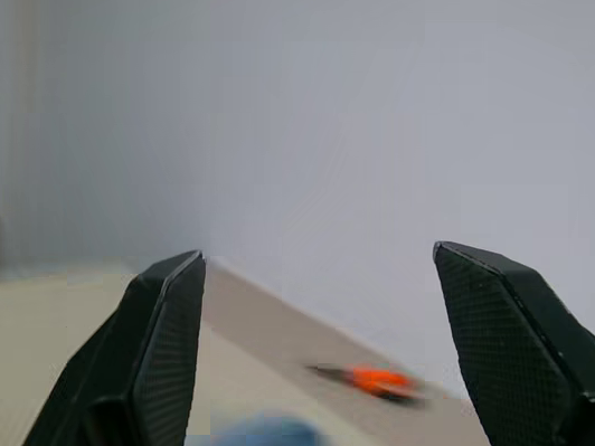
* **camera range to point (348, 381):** 23.2 inches
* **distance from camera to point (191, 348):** 3.3 inches
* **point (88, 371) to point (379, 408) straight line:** 21.2 inches
